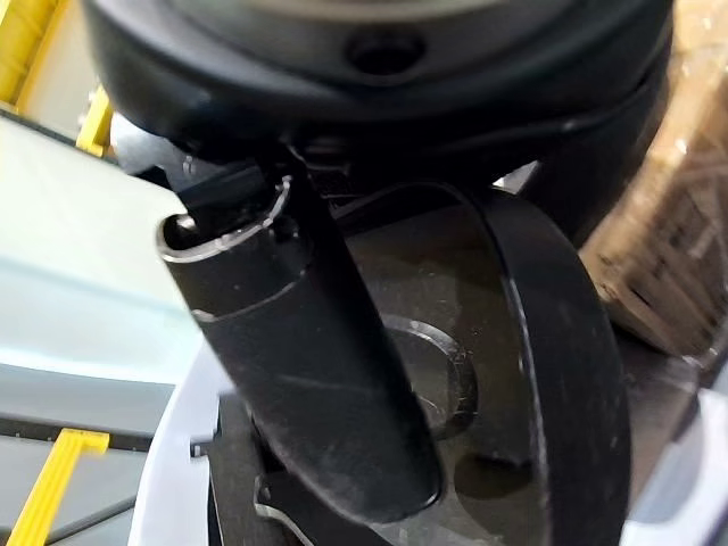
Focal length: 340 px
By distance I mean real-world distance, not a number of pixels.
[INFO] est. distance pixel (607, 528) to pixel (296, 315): 7 cm
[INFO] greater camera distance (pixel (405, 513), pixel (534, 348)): Pixel (405, 513)
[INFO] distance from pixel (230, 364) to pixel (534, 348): 6 cm
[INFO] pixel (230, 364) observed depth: 7 cm
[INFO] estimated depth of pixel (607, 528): 6 cm
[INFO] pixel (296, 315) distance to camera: 6 cm
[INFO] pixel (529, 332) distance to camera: 6 cm
